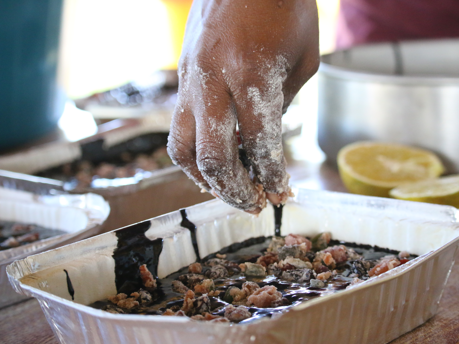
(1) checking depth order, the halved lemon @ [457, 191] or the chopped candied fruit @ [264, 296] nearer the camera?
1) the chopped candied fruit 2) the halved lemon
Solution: 1
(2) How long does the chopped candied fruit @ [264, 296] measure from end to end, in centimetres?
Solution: 1.7 centimetres.
